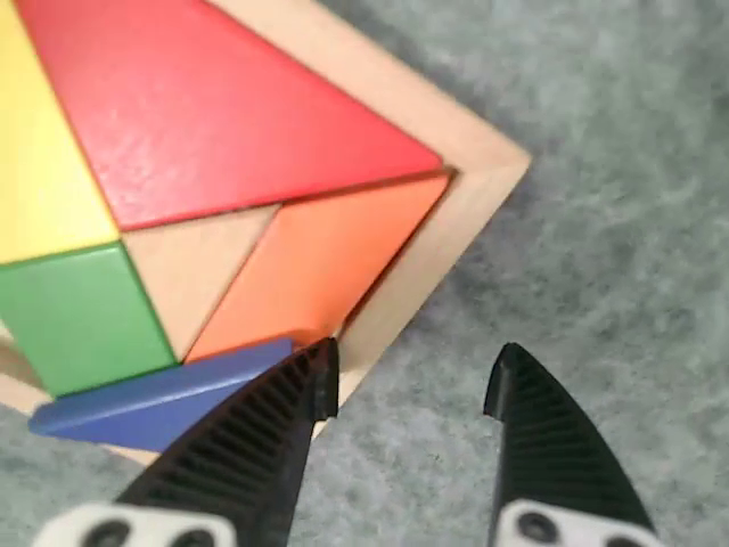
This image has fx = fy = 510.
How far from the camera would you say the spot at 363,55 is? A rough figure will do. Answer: Roughly 9 centimeters.
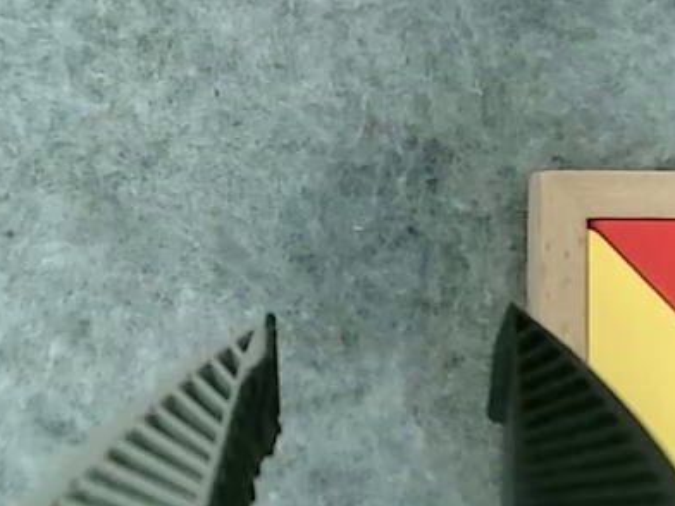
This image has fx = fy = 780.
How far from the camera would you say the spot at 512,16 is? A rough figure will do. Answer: Roughly 17 centimeters.
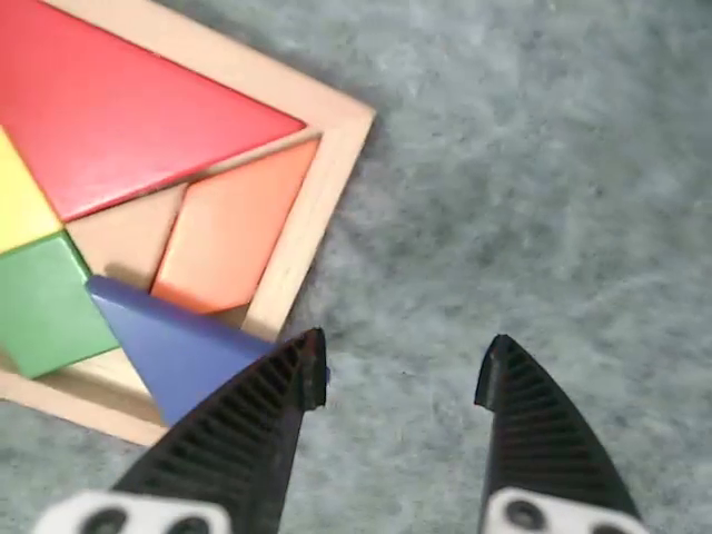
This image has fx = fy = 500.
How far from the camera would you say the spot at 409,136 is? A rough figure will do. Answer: Roughly 13 centimeters.
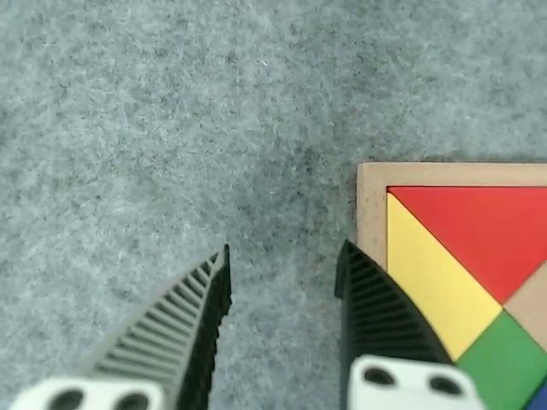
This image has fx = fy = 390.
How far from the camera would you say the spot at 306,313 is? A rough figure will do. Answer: Roughly 15 centimeters.
